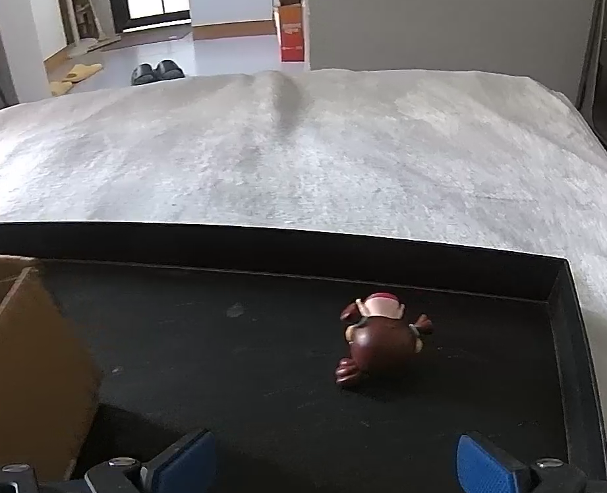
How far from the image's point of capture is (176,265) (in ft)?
1.022

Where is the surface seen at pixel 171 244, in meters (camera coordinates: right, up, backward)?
(-0.083, 0.002, -0.305)

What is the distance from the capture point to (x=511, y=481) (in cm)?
8.3

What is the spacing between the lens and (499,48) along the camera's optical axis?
1.406 meters

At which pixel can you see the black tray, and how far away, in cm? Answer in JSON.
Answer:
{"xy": [575, 346], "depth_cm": 21.6}

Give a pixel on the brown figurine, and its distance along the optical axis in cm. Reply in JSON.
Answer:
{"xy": [380, 339], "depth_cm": 22.6}

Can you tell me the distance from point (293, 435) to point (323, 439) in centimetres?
1.4

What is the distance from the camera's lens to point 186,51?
244.1cm

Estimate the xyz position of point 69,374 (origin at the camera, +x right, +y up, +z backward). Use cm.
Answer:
(-10.4, -5.3, -19.3)

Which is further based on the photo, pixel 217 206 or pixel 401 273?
pixel 217 206

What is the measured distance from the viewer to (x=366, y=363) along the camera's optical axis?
0.742 feet

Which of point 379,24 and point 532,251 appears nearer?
point 532,251

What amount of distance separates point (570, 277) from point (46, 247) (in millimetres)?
345

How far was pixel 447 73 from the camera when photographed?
584 mm

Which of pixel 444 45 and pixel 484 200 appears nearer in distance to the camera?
pixel 484 200

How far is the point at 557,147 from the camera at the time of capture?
423 millimetres

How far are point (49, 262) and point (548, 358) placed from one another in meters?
0.338

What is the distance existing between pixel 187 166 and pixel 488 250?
29.4cm

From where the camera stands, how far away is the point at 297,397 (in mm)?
232
